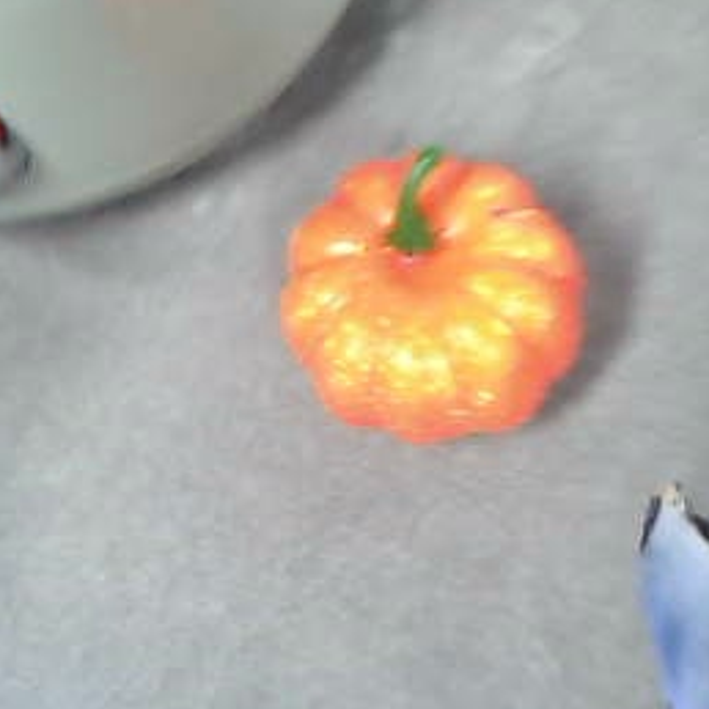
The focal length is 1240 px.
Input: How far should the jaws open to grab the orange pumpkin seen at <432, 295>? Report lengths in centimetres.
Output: 7.9
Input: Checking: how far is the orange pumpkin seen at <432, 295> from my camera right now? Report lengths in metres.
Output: 0.324
